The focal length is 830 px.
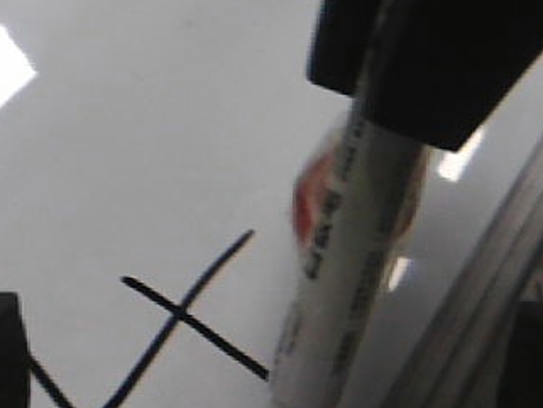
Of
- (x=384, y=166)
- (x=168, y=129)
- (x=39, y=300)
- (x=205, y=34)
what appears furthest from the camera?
(x=205, y=34)

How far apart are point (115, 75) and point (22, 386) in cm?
17.1

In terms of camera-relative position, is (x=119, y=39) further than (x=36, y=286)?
Yes

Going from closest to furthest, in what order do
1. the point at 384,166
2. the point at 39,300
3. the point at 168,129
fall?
the point at 384,166, the point at 39,300, the point at 168,129

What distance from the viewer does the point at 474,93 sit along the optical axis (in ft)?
0.44

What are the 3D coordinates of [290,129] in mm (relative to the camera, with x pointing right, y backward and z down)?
(6, -283, -25)

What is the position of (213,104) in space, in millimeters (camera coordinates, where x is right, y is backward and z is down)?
(-19, -277, -33)

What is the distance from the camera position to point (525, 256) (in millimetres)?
289

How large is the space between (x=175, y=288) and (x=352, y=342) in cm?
9.3

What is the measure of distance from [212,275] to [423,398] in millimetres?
71

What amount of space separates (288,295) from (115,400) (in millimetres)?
60

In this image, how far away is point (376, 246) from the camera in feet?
0.50

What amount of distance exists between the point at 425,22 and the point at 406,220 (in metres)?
0.04

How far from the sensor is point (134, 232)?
0.25m

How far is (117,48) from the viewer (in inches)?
10.80

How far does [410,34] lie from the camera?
0.13 meters

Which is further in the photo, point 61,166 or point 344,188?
point 61,166

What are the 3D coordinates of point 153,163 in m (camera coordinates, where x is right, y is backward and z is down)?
(-0.037, -0.260, -0.013)

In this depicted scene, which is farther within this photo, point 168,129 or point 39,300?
point 168,129

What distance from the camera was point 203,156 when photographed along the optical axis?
0.878ft

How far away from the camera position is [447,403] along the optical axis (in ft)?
0.83

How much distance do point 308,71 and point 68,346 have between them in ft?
0.35

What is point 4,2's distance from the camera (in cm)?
26.7
